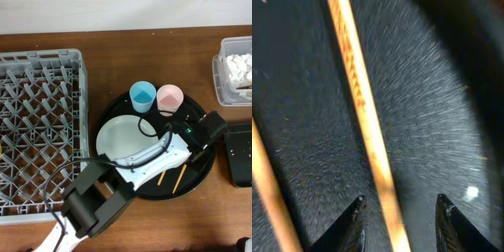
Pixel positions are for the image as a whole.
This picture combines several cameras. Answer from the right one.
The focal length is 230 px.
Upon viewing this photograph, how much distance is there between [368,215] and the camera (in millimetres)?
109

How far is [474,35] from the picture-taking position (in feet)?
0.290

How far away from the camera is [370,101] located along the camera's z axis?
98 millimetres

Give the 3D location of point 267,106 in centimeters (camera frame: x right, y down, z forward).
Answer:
(-4.6, -0.8, 10.2)

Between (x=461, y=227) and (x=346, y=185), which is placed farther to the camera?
(x=346, y=185)

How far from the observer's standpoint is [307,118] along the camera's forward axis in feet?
0.336

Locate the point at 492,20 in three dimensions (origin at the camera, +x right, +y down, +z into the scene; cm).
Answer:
(4.4, -4.1, 8.2)

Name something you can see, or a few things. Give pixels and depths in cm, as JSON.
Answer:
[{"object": "round black tray", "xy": [459, 105], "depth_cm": 9.9}]

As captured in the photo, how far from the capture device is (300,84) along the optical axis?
0.328ft

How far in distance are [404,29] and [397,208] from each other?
0.079 metres

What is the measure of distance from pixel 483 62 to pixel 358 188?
0.078 metres

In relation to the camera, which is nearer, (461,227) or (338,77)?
(461,227)

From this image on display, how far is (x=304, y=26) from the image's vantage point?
0.314 ft

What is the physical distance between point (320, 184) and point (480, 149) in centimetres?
7.6

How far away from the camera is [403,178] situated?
0.105 metres

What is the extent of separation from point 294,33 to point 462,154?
8.9cm

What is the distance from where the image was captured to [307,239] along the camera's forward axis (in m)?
0.112
